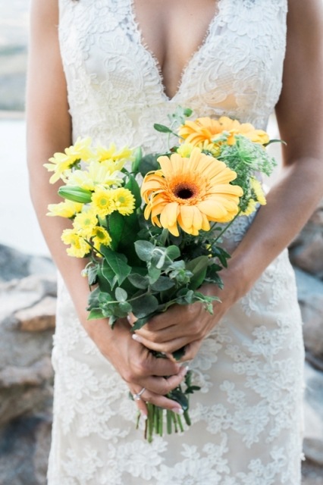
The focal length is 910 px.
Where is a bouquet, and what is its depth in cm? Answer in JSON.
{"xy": [158, 220], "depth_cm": 92.3}
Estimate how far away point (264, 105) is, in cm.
117.8
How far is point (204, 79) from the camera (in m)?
1.140
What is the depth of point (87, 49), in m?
1.132
